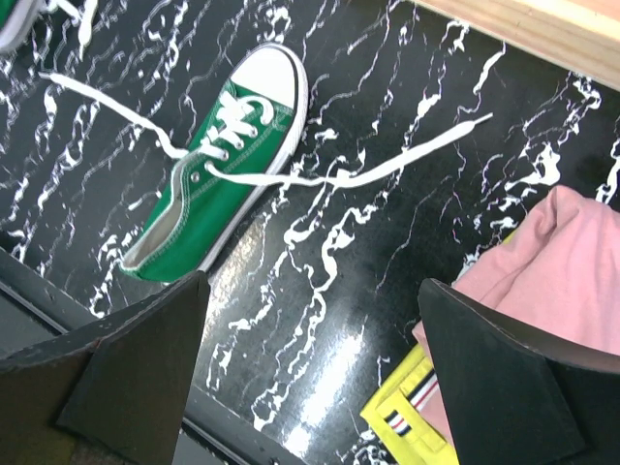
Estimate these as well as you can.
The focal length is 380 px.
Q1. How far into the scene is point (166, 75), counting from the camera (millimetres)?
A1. Depth: 429 mm.

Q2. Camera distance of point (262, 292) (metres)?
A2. Point (262, 292) sits about 0.379 m away.

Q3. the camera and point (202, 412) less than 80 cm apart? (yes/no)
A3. Yes.

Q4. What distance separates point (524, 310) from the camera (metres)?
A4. Estimated at 0.288 m.

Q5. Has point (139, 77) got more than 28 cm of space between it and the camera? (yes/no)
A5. Yes.

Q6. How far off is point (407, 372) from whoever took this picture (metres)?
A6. Roughly 0.330 m from the viewpoint.

